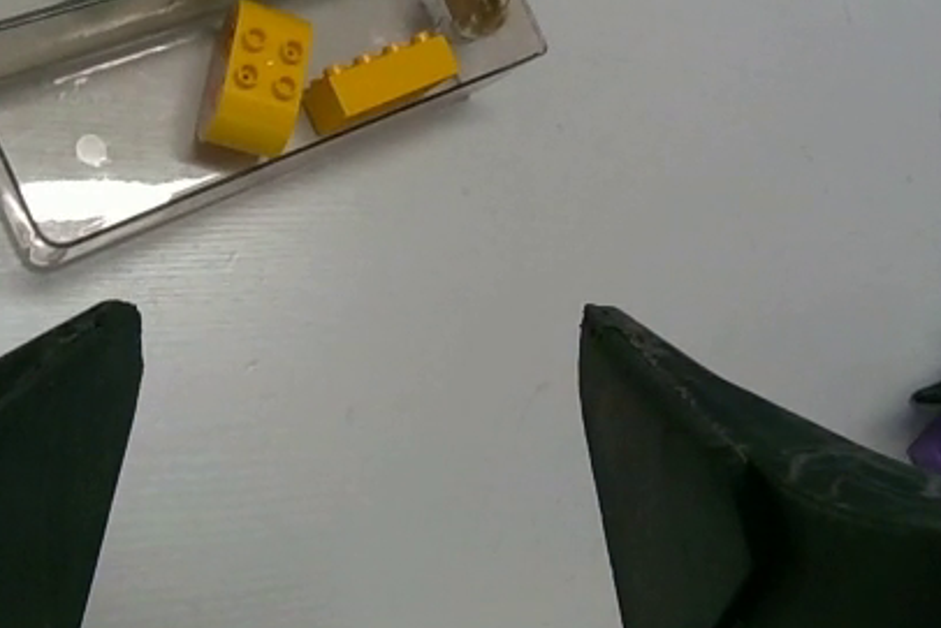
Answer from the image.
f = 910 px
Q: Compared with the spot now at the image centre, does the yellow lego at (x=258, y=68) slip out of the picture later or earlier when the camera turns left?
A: Later.
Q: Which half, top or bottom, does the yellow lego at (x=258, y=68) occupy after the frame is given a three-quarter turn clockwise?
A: Bottom.
